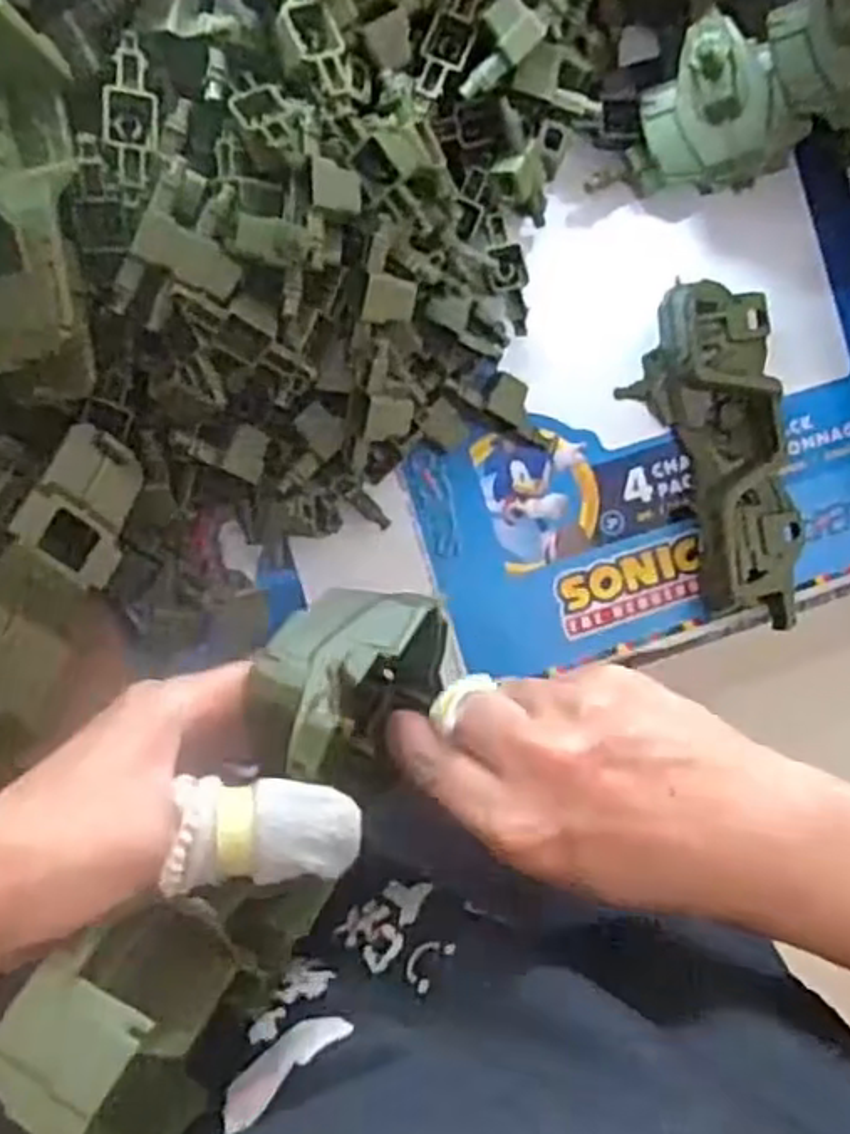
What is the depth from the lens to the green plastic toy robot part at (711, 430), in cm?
53.4
